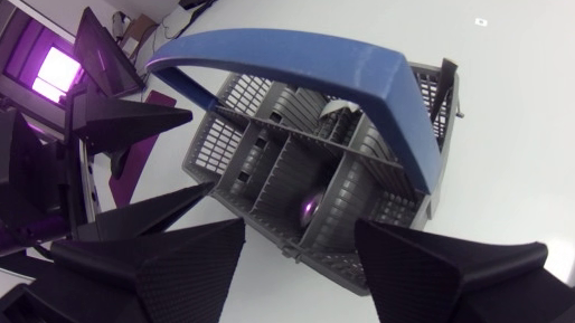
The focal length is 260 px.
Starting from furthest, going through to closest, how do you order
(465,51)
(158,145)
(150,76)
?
1. (150,76)
2. (158,145)
3. (465,51)

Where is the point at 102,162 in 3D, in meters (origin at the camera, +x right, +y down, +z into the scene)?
(-0.766, 0.007, 0.848)

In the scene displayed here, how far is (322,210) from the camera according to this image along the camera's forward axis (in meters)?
0.165

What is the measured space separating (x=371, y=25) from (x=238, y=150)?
28.3cm

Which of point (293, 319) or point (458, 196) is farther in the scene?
point (293, 319)

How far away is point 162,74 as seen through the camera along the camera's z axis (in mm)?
193

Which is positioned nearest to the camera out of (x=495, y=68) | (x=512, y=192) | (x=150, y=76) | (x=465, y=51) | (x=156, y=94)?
(x=512, y=192)

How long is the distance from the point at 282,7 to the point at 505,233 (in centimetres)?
56.0

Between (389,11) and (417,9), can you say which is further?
(389,11)

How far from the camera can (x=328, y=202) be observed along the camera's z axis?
0.167 m

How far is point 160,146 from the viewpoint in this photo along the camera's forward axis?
1.801ft

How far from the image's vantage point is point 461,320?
35 millimetres

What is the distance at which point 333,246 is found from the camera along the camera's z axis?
179mm

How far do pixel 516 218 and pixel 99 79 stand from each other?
146.8 centimetres

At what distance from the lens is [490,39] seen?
0.222 m

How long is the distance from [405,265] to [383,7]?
0.407 metres

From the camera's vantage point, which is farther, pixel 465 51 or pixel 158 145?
pixel 158 145

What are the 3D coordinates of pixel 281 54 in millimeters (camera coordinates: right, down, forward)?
(-2, -33, 73)

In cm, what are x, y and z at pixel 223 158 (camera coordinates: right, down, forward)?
(-7.4, -0.4, 28.5)

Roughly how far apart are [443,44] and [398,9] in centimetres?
10.5

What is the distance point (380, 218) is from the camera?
0.232 metres

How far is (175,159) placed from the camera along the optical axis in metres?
0.490

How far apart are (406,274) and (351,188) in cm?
11.4
